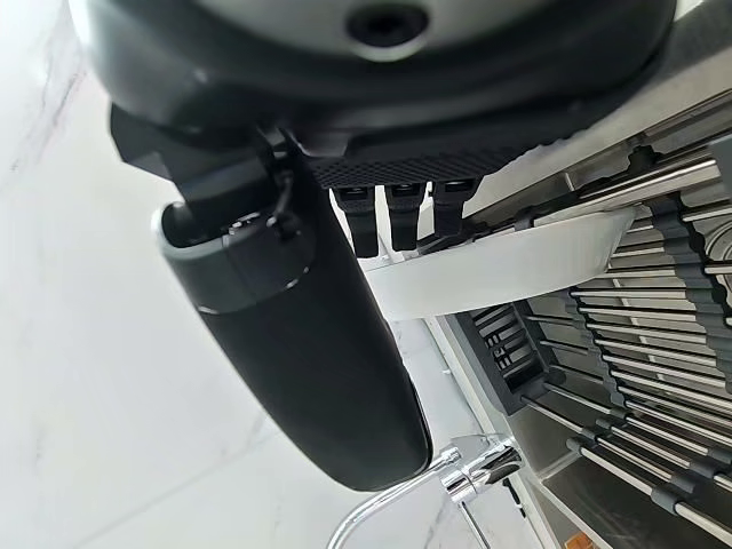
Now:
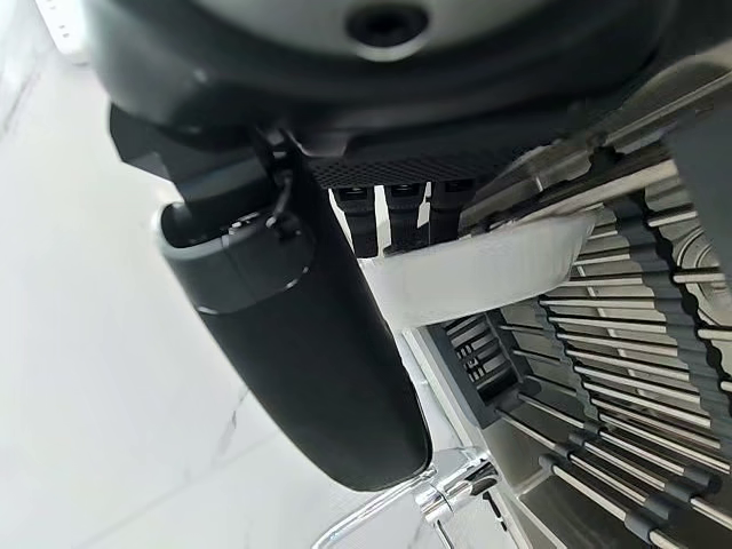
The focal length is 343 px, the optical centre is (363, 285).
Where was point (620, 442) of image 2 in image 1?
[646, 426]
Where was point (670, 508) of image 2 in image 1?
[695, 483]
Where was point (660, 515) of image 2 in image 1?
[685, 489]
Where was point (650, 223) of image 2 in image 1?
[684, 218]
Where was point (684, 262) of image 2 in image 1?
[712, 255]
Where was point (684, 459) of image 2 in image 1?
[708, 441]
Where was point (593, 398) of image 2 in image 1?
[619, 386]
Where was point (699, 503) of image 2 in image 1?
[722, 479]
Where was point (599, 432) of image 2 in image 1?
[626, 418]
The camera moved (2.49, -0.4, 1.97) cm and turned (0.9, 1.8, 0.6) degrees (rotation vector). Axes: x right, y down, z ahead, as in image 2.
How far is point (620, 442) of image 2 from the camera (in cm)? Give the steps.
Match in image 1: (646, 426)
Lens distortion: small
Corrected for the turn = (646, 426) rotated by (-0.9, -1.8, -0.6) degrees = (632, 426)
Disparity in y = 426 - 442 = -16 px
Pixels from centre = 426 - 285 = 141 px
Depth = (focal length * move down - pixels from centre * move ahead) / disparity = (343 * (-0.4) - 141 * 1.97) / (-16) = (-137.2 - 277.77) / (-16) = -414.97 / (-16) = 25.9 cm
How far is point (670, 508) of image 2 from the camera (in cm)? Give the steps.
Match in image 1: (695, 483)
Lens distortion: too large to triangulate
Depth ≈ 19.8 cm
